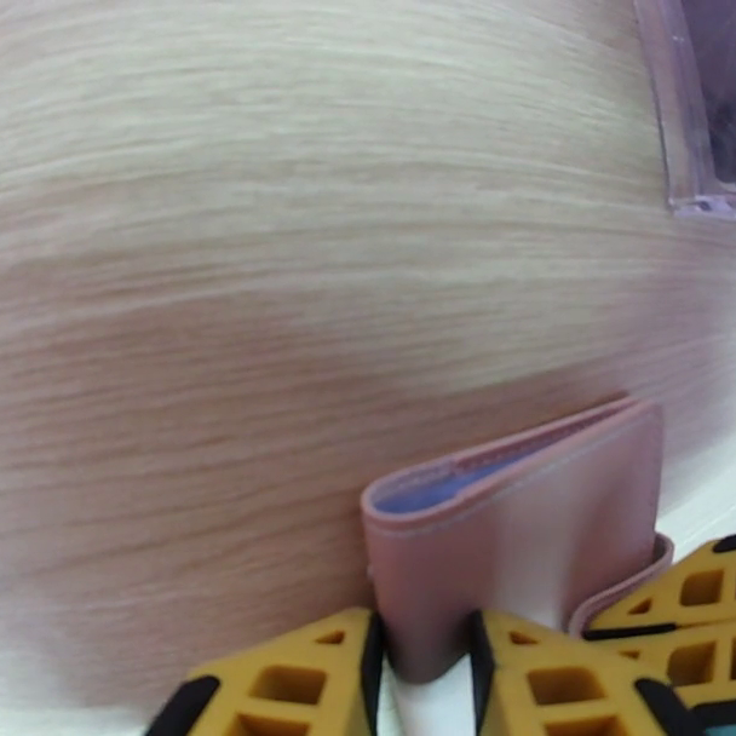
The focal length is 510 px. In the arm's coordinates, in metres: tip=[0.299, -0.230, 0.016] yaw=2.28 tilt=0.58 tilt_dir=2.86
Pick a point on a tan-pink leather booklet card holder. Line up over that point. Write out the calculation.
Tan-pink leather booklet card holder: at (536, 519)
Where the gripper would land: (430, 627)
Gap right in the image ≈ 0.020 m
Gap up in the image ≈ 0.021 m
Image right, in the arm's axes = (cos(yaw), sin(yaw)) = (cos(2.28), sin(2.28)) = (-0.651, 0.759)
Image up, in the arm's axes = (-sin(yaw), cos(yaw)) = (-0.759, -0.651)
Move = gap right × image right + gap up × image up = 0.020 × (-0.651, 0.759) + 0.021 × (-0.759, -0.651) = (-0.029, 0.002) m
New position = tip + move = (0.299, -0.230) + (-0.029, 0.002) = (0.270, -0.228) m
Length of the move = √((-0.029)² + 0.002²) = 0.029 m
Lined up before moving (within 0.02 m)? 0.029 ≥ 0.02, so no
